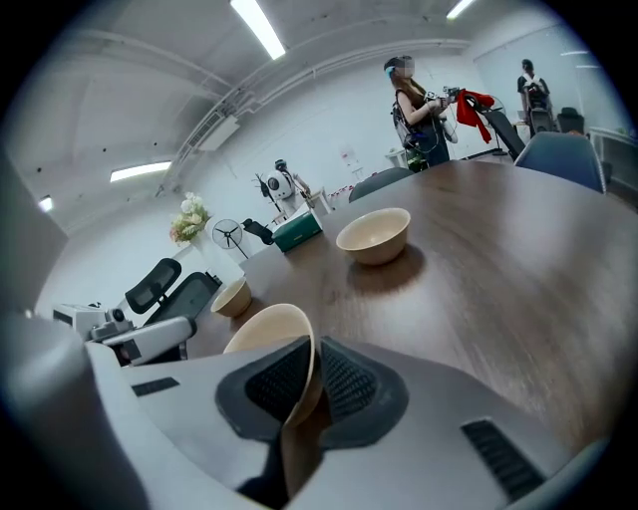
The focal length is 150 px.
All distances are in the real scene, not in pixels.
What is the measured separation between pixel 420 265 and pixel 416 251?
0.031 m

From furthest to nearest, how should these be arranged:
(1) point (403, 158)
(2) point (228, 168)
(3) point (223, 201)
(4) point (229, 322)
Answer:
(3) point (223, 201), (2) point (228, 168), (1) point (403, 158), (4) point (229, 322)

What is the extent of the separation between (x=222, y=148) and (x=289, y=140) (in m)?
1.589

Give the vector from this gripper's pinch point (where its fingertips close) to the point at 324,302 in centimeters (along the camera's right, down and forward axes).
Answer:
(1.5, 0.7, 11.0)

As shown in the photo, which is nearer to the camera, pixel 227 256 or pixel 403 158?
pixel 227 256

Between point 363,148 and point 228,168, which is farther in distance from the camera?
point 228,168

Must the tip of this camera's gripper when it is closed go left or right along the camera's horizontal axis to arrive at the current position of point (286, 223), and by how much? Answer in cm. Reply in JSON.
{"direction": "left", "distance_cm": 10.2}

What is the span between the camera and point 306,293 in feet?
0.844

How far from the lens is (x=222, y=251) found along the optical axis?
0.519 metres

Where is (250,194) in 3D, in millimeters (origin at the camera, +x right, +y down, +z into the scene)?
(-1551, -1529, 3107)

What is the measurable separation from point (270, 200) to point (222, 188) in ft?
4.256

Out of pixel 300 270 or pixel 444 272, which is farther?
pixel 300 270

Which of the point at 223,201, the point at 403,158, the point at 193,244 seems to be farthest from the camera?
the point at 223,201

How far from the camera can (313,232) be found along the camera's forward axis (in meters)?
0.481

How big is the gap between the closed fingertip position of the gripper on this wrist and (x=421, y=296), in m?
0.123

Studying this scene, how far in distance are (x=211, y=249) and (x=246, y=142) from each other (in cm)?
342.2

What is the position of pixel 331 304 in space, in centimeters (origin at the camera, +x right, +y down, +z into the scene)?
(1.8, 6.0, 20.5)

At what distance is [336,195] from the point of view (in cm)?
279.1

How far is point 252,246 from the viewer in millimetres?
3709

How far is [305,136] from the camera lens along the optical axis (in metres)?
2.443

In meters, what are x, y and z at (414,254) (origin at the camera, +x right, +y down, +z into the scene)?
(0.135, -0.010, 0.193)

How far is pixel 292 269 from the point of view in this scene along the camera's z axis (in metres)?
0.366

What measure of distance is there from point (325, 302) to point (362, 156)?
3205 mm

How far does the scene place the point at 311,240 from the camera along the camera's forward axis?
465mm

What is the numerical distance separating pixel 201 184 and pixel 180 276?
2.297 metres

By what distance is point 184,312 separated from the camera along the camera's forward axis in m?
0.652

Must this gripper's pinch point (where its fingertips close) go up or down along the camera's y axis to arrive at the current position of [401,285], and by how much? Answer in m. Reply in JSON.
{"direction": "up", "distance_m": 0.024}
